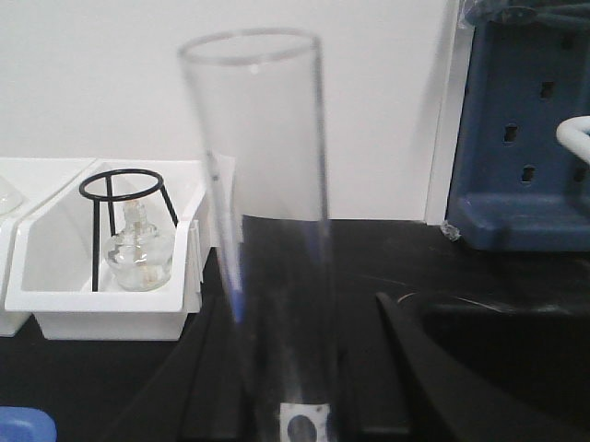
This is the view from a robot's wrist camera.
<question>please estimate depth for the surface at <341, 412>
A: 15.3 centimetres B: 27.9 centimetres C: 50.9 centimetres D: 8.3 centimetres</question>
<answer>D</answer>
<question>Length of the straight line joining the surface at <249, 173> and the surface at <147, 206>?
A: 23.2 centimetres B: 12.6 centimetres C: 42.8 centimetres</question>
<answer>C</answer>
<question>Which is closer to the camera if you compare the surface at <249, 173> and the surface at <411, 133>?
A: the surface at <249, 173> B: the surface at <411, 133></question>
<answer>A</answer>
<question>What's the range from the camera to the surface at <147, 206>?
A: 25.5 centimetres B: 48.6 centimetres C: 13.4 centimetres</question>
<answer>B</answer>
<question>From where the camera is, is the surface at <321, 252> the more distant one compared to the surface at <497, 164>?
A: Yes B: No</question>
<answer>B</answer>
